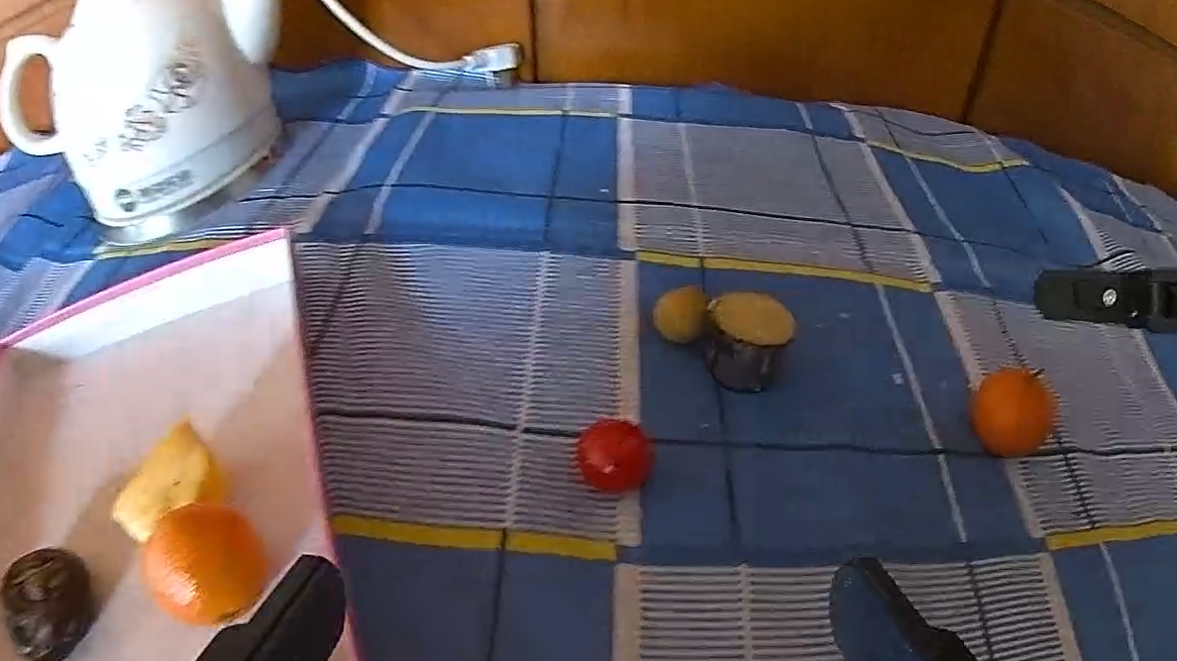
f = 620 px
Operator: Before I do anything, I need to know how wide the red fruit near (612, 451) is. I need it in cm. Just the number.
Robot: 2.5
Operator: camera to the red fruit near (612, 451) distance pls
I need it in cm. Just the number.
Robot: 20.2
